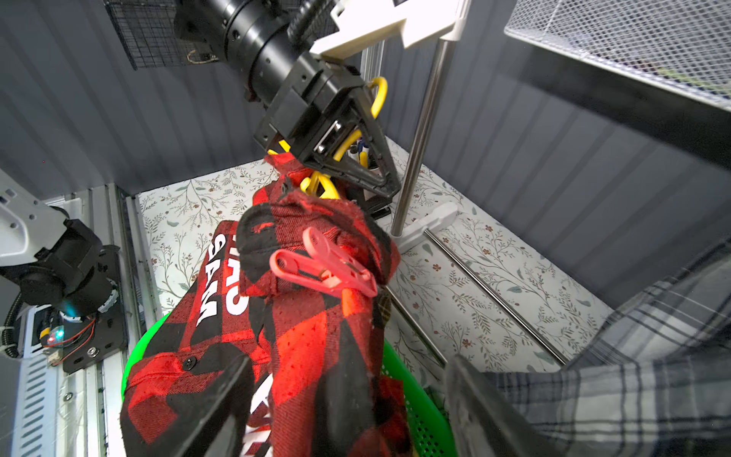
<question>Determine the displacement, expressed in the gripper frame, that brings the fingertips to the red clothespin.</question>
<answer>left by 1.1 centimeters, up by 1.4 centimeters, forward by 3.8 centimeters</answer>
